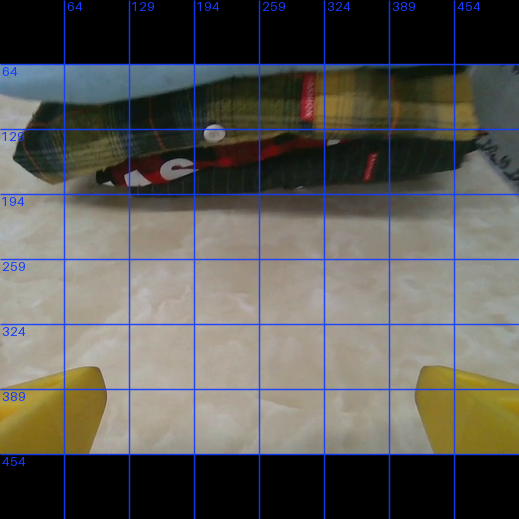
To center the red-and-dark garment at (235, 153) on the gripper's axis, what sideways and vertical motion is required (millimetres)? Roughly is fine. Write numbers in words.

eighteen millimetres to the left / forty-three millimetres up

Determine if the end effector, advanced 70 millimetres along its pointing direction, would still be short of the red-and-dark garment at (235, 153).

yes

